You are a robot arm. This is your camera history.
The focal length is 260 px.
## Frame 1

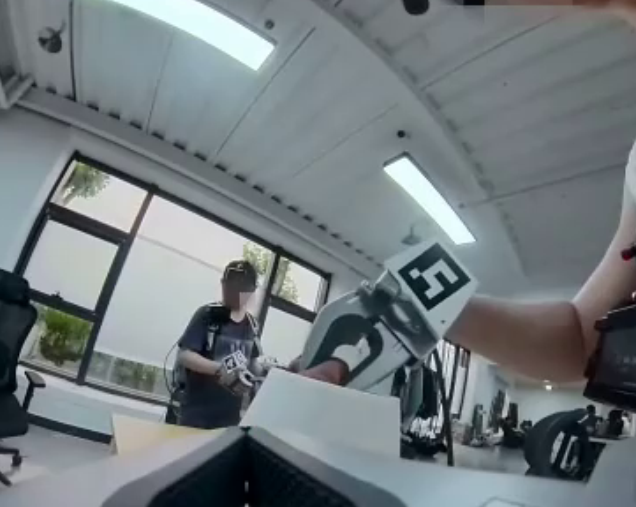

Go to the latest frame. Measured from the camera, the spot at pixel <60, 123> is 5.7 feet away.
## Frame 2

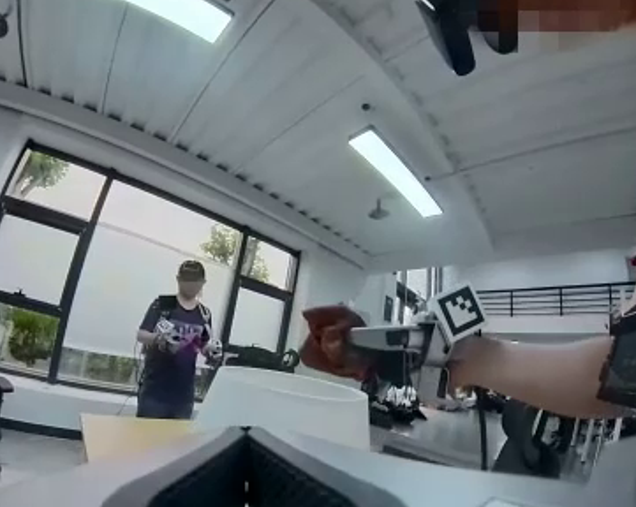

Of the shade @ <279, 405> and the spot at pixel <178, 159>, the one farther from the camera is the spot at pixel <178, 159>.
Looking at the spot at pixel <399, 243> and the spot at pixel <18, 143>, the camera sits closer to the spot at pixel <18, 143>.
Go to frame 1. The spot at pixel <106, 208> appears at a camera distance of 7.0 feet.
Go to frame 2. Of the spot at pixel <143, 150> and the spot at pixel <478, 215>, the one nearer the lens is the spot at pixel <143, 150>.
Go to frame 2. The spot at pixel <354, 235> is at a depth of 13.0 feet.
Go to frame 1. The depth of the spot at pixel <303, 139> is 7.3 feet.
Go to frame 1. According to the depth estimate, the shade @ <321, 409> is 0.7 feet from the camera.
